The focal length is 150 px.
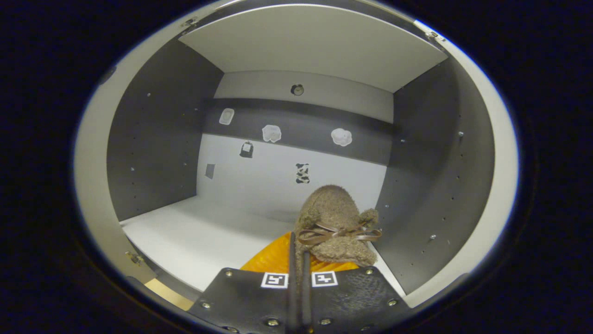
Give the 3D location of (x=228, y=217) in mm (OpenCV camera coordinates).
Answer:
(-166, 130, 313)

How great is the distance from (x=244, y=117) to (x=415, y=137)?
395 millimetres

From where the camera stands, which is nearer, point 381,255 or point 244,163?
point 381,255

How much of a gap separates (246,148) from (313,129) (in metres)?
0.171

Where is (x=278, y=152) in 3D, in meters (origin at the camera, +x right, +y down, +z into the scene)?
(-0.045, -0.045, 0.346)

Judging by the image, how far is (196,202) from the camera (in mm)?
334

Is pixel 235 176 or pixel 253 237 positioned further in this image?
pixel 235 176

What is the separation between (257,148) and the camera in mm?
349

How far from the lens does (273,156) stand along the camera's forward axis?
13.70 inches

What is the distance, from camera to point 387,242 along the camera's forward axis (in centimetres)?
23.1

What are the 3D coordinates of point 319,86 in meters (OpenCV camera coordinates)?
(0.057, -0.242, 0.321)

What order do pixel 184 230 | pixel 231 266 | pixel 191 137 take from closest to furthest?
pixel 231 266
pixel 184 230
pixel 191 137

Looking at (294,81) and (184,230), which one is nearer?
(184,230)

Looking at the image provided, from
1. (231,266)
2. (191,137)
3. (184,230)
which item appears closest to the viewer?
(231,266)

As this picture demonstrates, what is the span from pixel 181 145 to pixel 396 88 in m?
0.573

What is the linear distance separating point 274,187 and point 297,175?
2.54 inches

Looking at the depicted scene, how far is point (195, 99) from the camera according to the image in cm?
27.7

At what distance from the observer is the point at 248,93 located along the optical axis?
1.103ft

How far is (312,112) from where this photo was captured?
1.081 ft

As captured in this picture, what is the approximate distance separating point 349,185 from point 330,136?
0.457 ft

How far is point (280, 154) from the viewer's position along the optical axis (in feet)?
1.135

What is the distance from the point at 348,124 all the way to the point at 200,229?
1.366 feet

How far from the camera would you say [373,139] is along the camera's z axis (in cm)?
32.2
